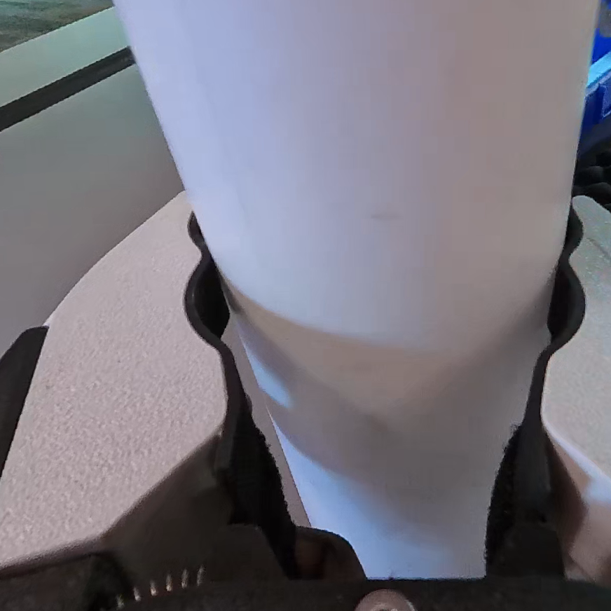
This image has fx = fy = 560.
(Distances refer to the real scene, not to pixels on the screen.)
The spot at pixel (84, 379) lies at a distance from the spot at pixel (132, 256) of about 2.9 centimetres.
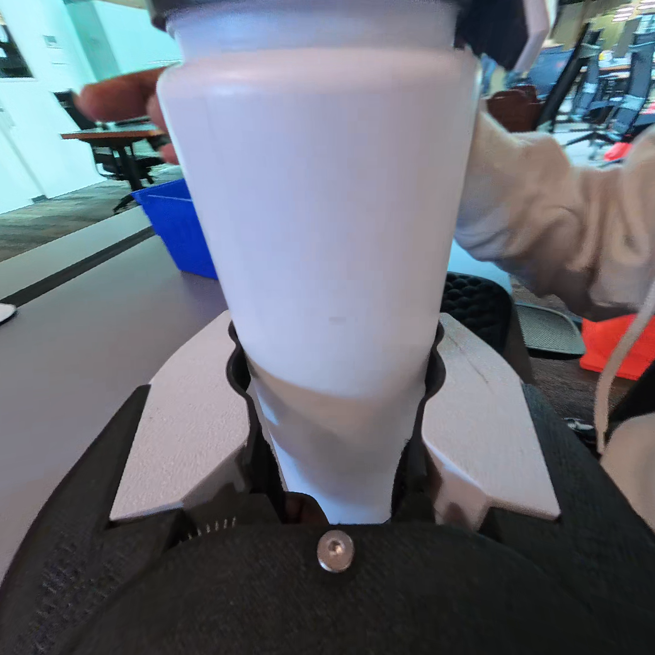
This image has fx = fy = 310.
The spot at pixel (112, 193) lies at a distance from the spot at pixel (14, 328) of about 474.6 centimetres.
